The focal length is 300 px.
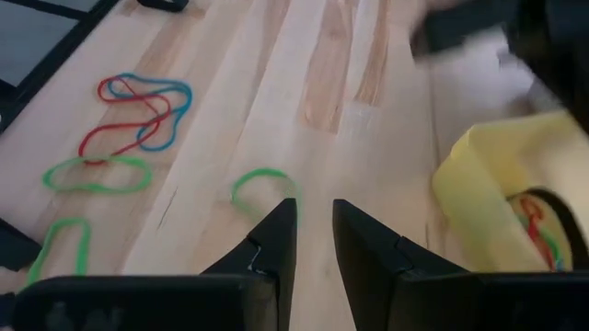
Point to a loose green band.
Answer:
(262, 179)

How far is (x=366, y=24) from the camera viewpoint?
382 millimetres

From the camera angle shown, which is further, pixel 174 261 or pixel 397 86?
pixel 397 86

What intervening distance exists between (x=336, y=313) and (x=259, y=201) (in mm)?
101

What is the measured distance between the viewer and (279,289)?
0.177 ft

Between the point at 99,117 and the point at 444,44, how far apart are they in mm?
272

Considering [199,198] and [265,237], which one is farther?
[199,198]

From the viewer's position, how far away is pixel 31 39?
0.295 m

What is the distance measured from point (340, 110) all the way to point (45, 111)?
0.268 meters

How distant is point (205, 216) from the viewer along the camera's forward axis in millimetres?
233

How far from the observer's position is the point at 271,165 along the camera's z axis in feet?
0.861

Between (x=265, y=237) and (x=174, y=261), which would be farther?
(x=174, y=261)

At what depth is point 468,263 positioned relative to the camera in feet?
0.792

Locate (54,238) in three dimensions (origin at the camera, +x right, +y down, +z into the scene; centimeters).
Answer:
(-16.9, 5.3, 21.0)

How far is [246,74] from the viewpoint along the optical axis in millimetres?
312

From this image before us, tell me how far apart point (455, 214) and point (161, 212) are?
0.776ft

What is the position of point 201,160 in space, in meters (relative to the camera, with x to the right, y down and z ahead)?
(-0.078, -0.003, 0.256)

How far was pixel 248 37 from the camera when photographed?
34.1 cm
